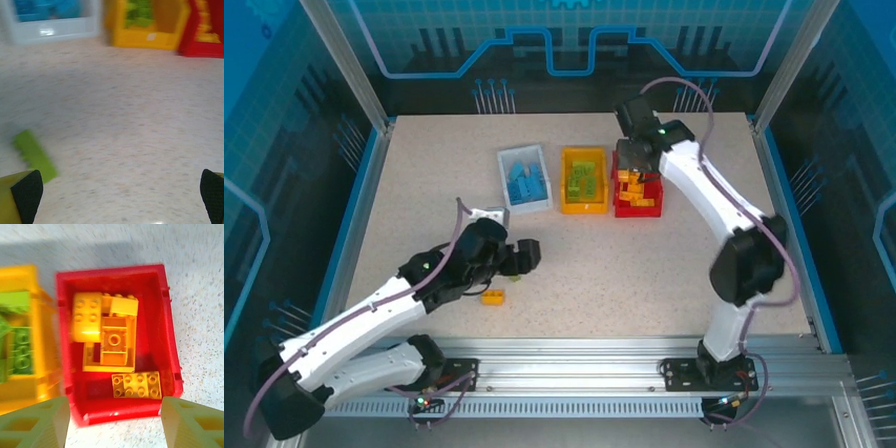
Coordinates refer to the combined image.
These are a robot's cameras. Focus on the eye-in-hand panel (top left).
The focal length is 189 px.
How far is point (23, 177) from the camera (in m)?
0.079
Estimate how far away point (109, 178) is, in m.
0.263
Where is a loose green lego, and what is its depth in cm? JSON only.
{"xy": [34, 155], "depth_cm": 20.9}
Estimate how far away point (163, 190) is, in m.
0.287
